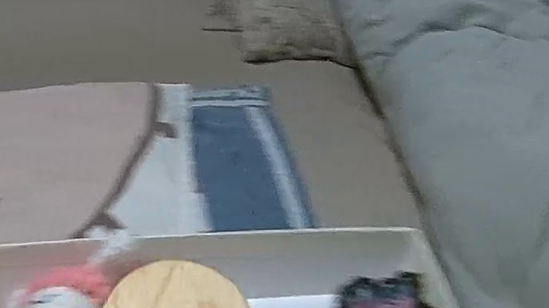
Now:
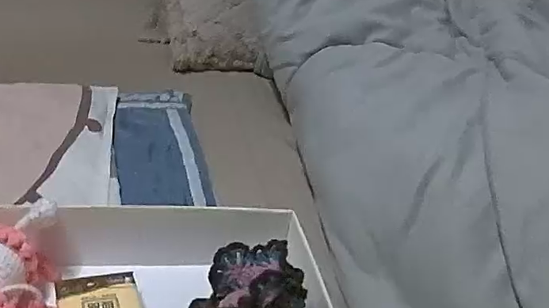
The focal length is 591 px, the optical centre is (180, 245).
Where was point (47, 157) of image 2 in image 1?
[116, 169]
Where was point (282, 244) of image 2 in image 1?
[415, 278]
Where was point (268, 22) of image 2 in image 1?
[352, 5]
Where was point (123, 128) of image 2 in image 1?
[201, 132]
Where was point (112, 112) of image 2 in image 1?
[185, 114]
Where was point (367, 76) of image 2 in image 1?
[473, 66]
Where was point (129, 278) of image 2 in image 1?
out of view
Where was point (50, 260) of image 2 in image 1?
hidden
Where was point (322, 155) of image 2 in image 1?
[430, 159]
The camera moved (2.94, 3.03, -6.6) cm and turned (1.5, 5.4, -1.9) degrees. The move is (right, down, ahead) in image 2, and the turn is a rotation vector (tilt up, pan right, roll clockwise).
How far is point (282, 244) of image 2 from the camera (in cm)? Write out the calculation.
Same point in image 1: (415, 278)
Lens distortion: too large to triangulate
Depth ≈ 36.0 cm
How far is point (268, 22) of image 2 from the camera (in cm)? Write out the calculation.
Same point in image 1: (352, 5)
Lens distortion: too large to triangulate
Depth ≈ 62.6 cm
